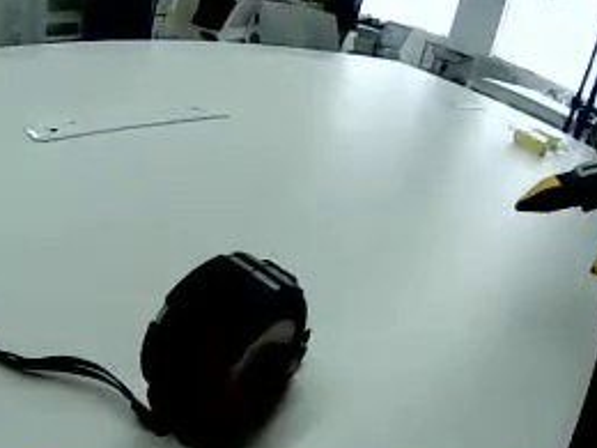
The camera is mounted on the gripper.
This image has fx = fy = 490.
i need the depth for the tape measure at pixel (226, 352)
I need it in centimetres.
Its depth is about 19.8 centimetres.
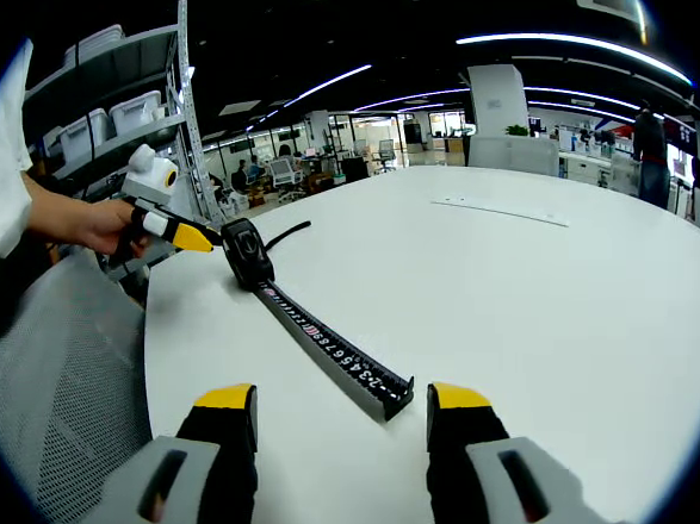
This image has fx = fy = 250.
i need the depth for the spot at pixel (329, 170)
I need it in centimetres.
Its depth is about 502.4 centimetres.
